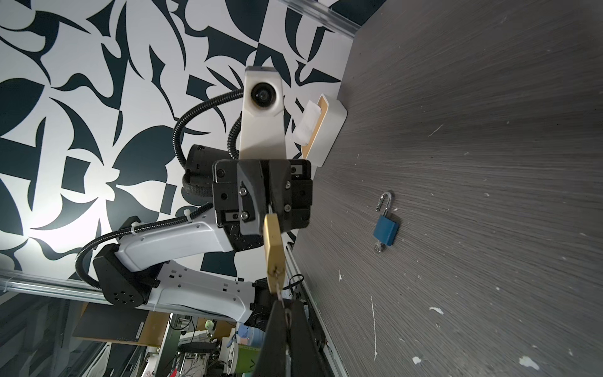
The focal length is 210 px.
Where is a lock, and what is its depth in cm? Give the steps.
Location: (386, 229)
Edge pixels: (384, 245), (389, 191)
Size in pixels = sqrt((389 - 384)**2 + (245 - 191)**2) = 54 px
True size ~ 8.0 cm
Depth = focal length * true size / size in pixels = 210 * 8.0 / 54 = 31.1 cm
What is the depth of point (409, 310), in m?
0.263
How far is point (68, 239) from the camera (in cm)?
65.3
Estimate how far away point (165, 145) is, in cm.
67.1
